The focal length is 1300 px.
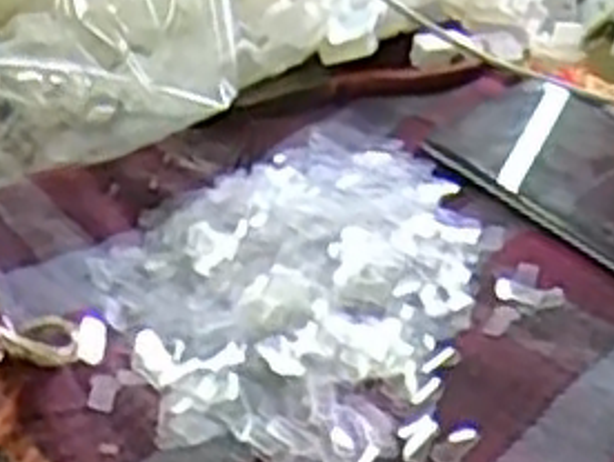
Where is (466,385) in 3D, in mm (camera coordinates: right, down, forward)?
(54, 53, 452)

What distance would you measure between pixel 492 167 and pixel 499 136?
0.077 feet

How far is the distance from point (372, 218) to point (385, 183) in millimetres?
31

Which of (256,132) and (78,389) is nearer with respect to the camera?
(78,389)

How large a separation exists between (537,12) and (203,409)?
311 millimetres

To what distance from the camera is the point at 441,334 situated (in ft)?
1.559

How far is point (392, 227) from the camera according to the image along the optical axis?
516mm

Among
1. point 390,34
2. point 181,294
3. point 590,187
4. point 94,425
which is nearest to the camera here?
point 94,425

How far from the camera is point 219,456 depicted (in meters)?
0.429

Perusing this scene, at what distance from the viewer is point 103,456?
1.399 feet

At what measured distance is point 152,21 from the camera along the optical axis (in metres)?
0.606

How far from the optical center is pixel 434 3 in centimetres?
64.4

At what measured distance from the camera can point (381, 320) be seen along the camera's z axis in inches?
18.71

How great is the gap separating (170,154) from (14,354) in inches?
6.28

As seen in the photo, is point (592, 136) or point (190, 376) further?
point (592, 136)

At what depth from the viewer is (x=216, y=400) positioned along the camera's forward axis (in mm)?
447

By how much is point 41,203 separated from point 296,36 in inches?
6.11

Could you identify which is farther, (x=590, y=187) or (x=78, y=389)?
(x=590, y=187)

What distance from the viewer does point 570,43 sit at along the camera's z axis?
0.648 metres

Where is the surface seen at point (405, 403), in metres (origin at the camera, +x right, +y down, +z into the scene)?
(0.034, 0.058, 0.449)

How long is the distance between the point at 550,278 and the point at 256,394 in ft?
0.413

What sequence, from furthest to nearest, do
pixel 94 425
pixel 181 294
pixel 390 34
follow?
pixel 390 34 → pixel 181 294 → pixel 94 425

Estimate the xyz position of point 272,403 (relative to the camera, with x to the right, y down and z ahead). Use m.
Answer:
(-0.012, 0.057, 0.441)
